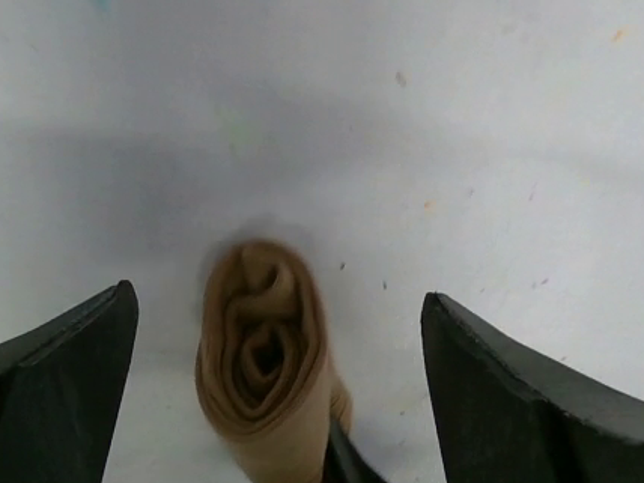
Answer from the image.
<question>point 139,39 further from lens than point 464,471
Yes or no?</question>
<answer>Yes.</answer>
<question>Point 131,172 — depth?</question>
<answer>18.2 centimeters.</answer>
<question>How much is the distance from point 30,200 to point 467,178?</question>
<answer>16.5 centimeters.</answer>
